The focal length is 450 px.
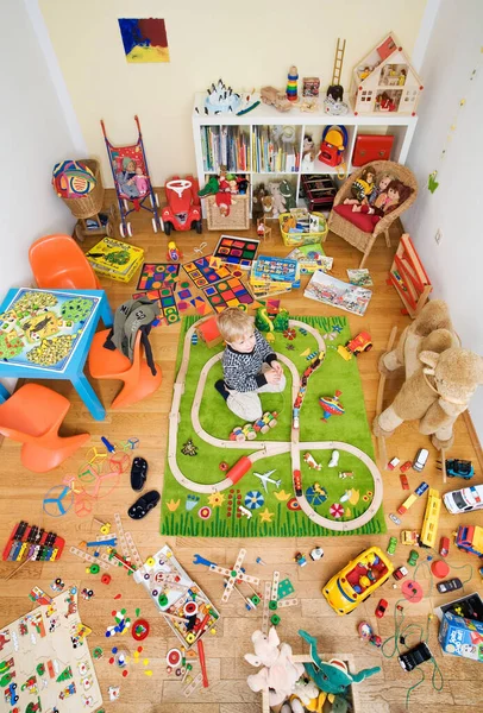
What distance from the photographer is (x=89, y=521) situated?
2699mm

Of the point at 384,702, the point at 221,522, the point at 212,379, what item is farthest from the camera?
the point at 212,379

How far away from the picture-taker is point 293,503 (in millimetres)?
2697

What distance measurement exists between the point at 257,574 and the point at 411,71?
3.61m

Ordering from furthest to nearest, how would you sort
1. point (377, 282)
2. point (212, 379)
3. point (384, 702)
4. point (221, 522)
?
1. point (377, 282)
2. point (212, 379)
3. point (221, 522)
4. point (384, 702)

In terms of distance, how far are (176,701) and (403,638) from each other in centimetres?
118

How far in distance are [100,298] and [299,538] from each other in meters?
1.97

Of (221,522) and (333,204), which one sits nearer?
(221,522)

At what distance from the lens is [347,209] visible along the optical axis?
380 cm

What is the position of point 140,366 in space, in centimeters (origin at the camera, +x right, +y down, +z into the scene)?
(-70, 7, 313)

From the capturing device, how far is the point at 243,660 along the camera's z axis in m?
2.28

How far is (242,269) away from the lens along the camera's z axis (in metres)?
3.94

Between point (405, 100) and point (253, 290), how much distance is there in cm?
188

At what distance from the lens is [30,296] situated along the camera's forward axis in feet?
9.93

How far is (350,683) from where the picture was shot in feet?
6.72

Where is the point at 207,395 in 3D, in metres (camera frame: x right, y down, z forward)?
(-0.24, 0.27, 3.16)

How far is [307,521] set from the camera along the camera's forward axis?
2.65 meters

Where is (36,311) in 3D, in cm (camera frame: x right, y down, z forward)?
(-133, -29, 292)

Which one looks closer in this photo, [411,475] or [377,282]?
[411,475]

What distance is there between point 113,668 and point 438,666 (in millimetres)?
1624

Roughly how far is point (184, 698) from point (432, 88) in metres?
4.30

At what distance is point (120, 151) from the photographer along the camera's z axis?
3.92m

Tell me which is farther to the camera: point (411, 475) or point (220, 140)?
point (220, 140)
